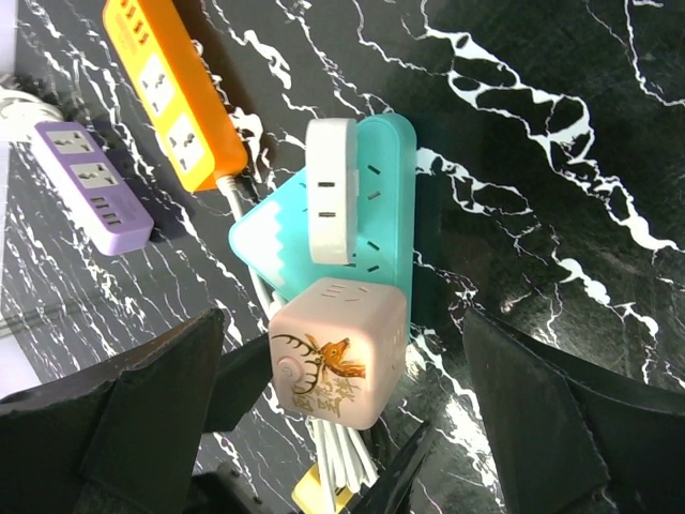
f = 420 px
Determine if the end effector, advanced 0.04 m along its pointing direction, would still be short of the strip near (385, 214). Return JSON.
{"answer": true}
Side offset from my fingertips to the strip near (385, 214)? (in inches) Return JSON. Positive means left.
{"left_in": -0.9}
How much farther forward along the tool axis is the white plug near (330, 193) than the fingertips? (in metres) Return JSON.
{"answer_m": 0.052}
